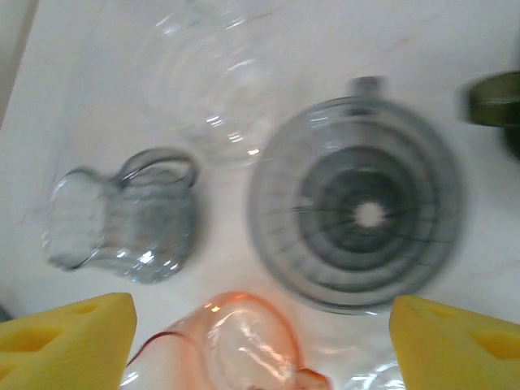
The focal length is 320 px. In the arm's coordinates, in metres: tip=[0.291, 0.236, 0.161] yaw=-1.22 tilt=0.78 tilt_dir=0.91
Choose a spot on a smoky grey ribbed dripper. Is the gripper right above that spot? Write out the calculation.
Smoky grey ribbed dripper: pixel (358, 211)
Going straight down, the gripper lands at: (333, 285)
Gap right in the picture ≈ 0.001 m
Gap up in the picture ≈ 0.046 m
Picture right, in the arm's axes = (cos(yaw), sin(yaw)) = (cos(-1.22), sin(-1.22)) = (0.344, -0.939)
Picture up, in the arm's axes = (-sin(yaw), cos(yaw)) = (0.939, 0.344)
Move = gap right · picture right + gap up · picture up = 0.001 · (0.344, -0.939) + 0.046 · (0.939, 0.344) = (0.044, 0.015) m
New position = tip + move = (0.291, 0.236) + (0.044, 0.015) = (0.335, 0.251) m
Distance to move = √(0.044² + 0.015²) = 0.046 m
Lined up (within 0.02 m)? 0.046 ≥ 0.02, so no
